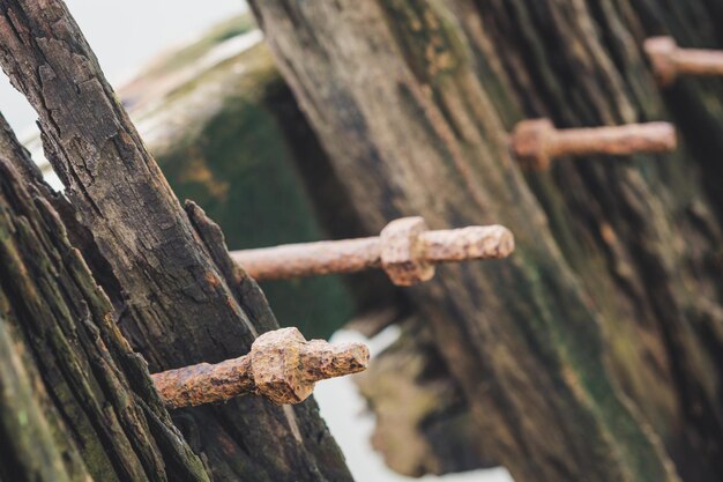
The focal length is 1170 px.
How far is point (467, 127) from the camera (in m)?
0.93
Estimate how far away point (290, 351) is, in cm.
58.5
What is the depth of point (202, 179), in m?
0.89
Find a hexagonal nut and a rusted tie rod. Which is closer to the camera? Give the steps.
Hexagonal nut: pixel (280, 366), depth ≈ 58.2 cm
Rusted tie rod: pixel (381, 252), depth ≈ 74.1 cm
Comparison: 58.2 < 74.1
Closer to the camera: hexagonal nut
